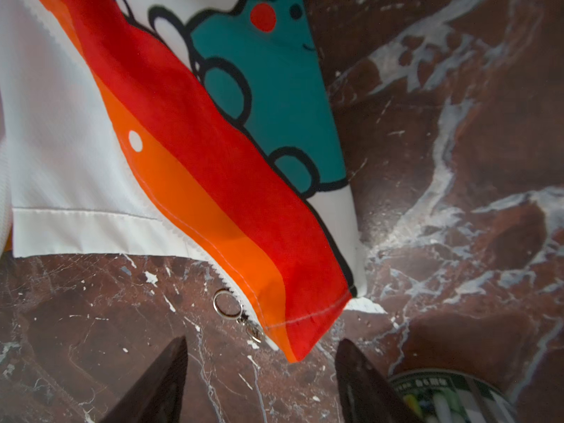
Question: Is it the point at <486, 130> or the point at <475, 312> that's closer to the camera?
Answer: The point at <486, 130>.

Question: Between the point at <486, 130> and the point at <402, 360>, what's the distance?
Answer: 11.7 cm.

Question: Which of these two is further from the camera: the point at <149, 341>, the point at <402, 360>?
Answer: The point at <149, 341>.

